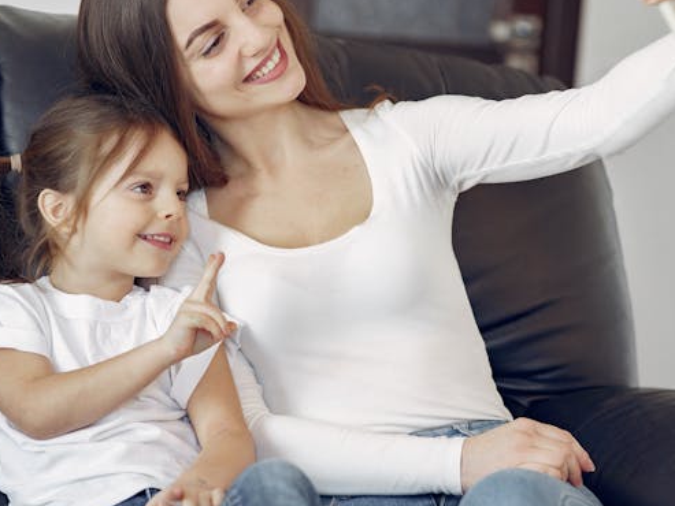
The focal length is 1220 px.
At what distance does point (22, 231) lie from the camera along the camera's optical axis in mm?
1499

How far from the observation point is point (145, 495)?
1297 millimetres

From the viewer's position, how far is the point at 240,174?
62.2 inches

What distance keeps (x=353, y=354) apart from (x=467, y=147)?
288mm

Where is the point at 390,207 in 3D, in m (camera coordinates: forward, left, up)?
(1.48, -0.07, 0.06)

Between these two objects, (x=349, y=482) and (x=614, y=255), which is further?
(x=614, y=255)

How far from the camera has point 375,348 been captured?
1.45 meters

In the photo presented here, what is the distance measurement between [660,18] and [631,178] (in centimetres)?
41

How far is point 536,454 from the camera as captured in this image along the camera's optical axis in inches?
51.1

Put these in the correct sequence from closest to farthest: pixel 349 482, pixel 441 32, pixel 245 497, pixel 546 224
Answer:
pixel 245 497
pixel 349 482
pixel 546 224
pixel 441 32

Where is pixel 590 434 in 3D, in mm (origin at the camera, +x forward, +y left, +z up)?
(1560, -325, -233)

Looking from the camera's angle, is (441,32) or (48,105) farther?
(441,32)

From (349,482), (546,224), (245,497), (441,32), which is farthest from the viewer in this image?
(441,32)

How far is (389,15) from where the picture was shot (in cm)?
305

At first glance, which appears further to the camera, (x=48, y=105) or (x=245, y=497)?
(x=48, y=105)

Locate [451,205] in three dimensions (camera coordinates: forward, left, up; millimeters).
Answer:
(1569, -147, 61)

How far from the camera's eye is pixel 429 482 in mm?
1355

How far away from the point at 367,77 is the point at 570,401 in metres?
0.55

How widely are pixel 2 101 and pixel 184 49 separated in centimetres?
29

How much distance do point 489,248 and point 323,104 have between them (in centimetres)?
33

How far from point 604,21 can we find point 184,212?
6.08 ft

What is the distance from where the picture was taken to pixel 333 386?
4.76ft

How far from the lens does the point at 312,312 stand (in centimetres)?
145
